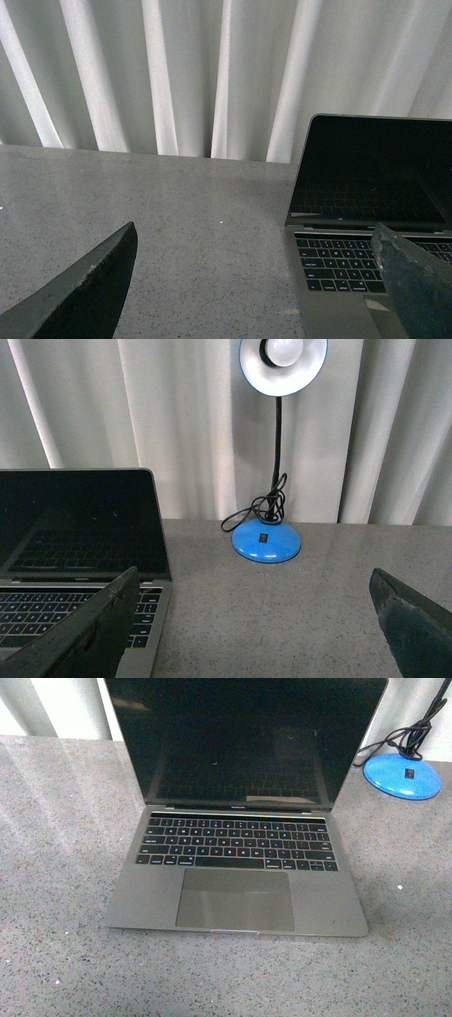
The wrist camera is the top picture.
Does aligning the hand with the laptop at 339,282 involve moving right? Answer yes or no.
yes
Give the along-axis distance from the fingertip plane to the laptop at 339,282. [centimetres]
17.8 cm
